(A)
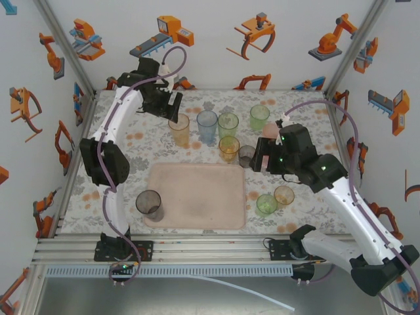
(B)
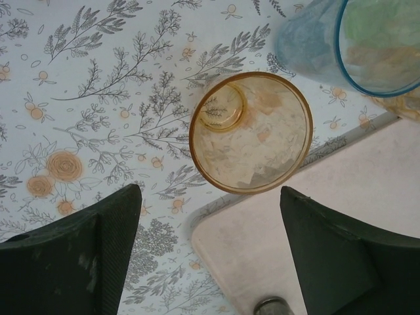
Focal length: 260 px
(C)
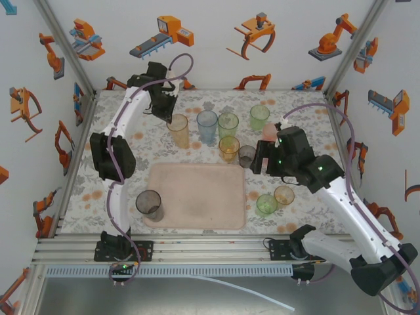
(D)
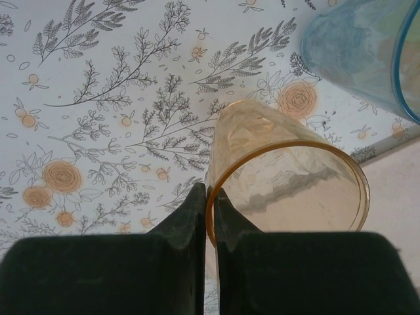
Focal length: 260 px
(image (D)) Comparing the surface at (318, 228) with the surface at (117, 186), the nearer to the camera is the surface at (318, 228).
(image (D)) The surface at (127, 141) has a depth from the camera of 26.6cm.
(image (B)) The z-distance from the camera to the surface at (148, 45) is 26.9cm.
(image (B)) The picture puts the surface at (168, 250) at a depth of 35.8cm.
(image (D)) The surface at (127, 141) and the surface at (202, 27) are 13.2cm apart.
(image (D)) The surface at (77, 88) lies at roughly 24.1cm from the camera.
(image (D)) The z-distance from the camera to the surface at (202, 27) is 22.8cm.
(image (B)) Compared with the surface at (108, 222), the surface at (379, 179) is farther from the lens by 25.3cm.
